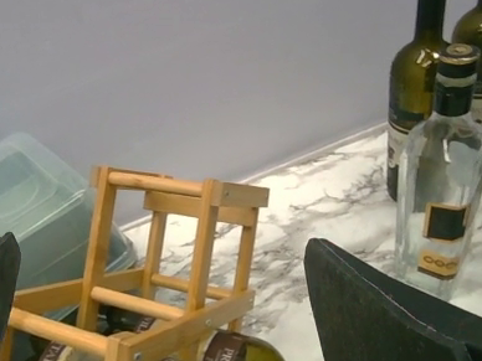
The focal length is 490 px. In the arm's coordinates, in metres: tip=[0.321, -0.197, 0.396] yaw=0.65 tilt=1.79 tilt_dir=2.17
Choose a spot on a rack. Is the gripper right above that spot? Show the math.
Rack: pixel (213, 201)
Going straight down, the gripper lands: below the image
Gap right in the image ~ 0.001 m
Gap up in the image ~ 0.189 m
Image right, in the arm's axes = (cos(yaw), sin(yaw)) = (cos(0.65), sin(0.65)) = (0.796, 0.605)
Image up, in the arm's axes = (-sin(yaw), cos(yaw)) = (-0.605, 0.796)
Move = gap right * image right + gap up * image up = 0.001 * (0.796, 0.605) + 0.189 * (-0.605, 0.796) = (-0.114, 0.151) m
Target = tip + move = (0.321, -0.197) + (-0.114, 0.151) = (0.207, -0.046) m
Distance to move = sqrt((-0.114)**2 + 0.151**2) = 0.189 m
Lined up (within 0.02 m)? 0.189 >= 0.02, so no
